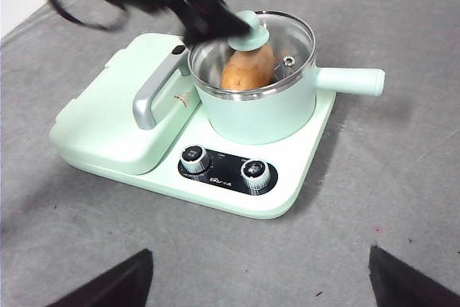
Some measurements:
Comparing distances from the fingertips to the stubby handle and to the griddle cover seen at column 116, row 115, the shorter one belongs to the stubby handle.
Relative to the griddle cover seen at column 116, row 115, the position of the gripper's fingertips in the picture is lower.
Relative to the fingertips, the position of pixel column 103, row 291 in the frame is lower.
